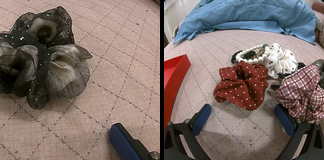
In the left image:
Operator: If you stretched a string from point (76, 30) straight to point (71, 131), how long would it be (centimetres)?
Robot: Somewhere around 13.9 cm.
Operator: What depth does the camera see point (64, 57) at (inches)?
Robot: Roughly 4.5 in.
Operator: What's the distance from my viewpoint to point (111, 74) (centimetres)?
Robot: It's about 15.3 cm away.
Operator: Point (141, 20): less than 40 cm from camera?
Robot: yes
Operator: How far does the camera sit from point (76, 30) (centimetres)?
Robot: Maybe 19.3 cm.
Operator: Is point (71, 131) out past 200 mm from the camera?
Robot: no
